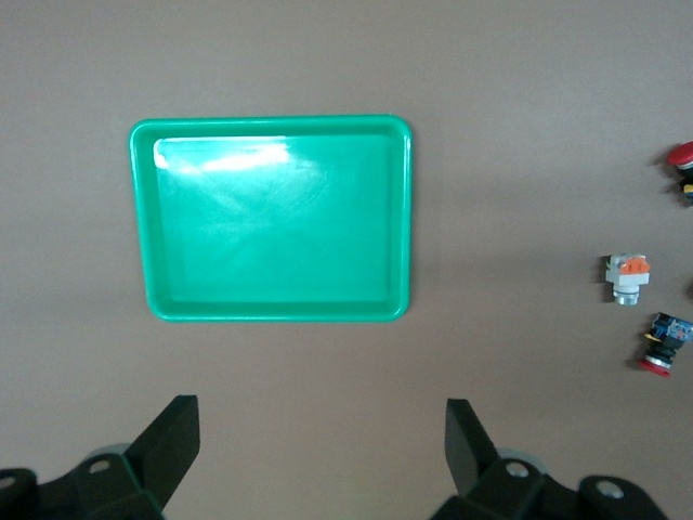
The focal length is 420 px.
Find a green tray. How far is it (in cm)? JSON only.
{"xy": [272, 216], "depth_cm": 53.6}
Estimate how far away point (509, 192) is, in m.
0.526
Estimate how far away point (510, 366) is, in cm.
58.0
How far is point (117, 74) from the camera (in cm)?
50.1
